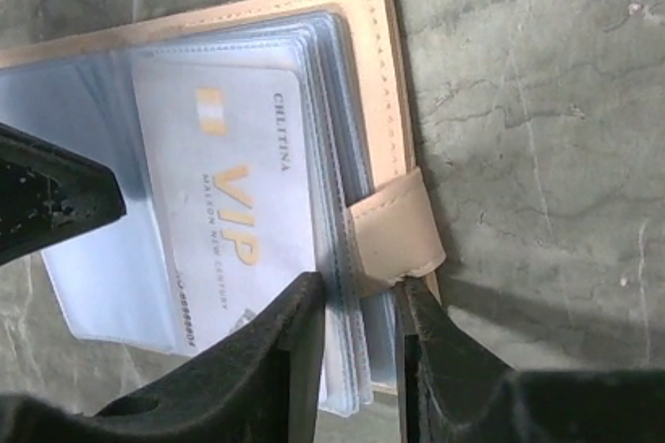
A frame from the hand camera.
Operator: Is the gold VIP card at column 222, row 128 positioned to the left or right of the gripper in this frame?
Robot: Left
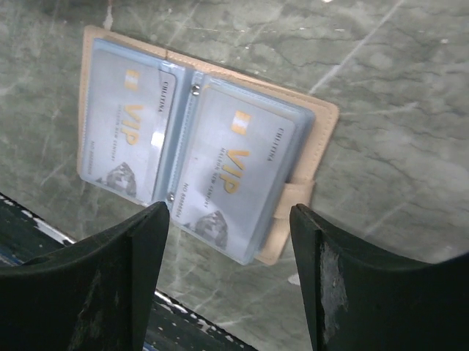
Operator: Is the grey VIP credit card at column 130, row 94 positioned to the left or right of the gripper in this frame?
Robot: Left
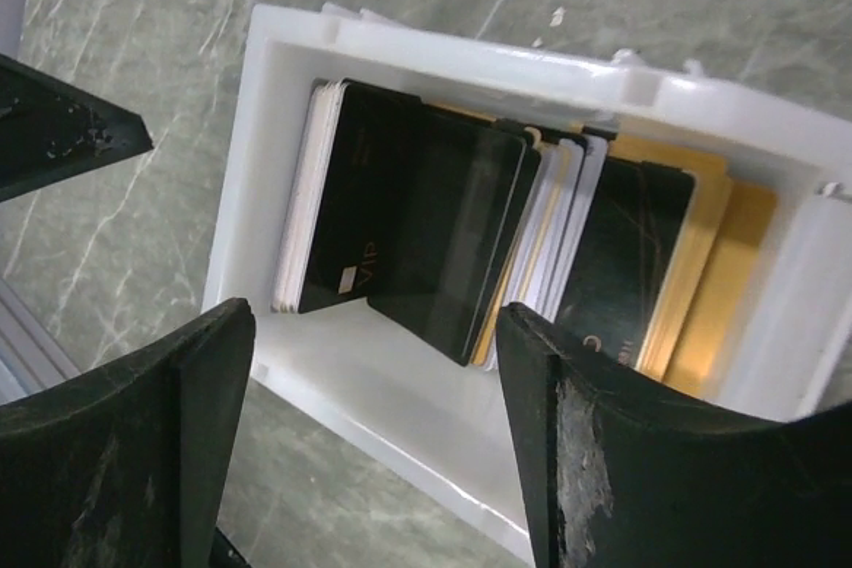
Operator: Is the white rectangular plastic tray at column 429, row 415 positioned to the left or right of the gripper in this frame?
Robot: Right
